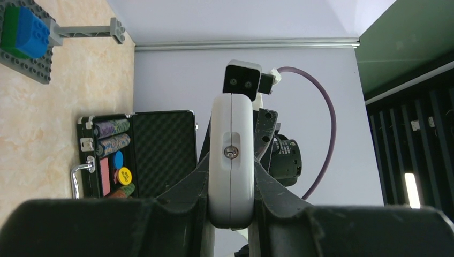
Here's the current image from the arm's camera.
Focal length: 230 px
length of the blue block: 2.3 inches.
